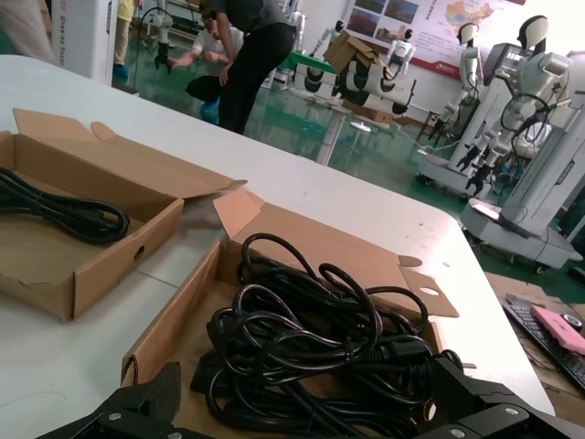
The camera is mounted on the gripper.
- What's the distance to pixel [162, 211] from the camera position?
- 1.3 ft
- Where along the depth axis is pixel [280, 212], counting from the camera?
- 1.9 ft
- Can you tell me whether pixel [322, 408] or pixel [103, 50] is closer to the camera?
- Pixel [322, 408]
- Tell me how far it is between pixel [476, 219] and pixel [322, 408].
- 7.3 ft
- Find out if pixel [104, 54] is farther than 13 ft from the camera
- No
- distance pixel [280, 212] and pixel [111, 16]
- 6.8 ft
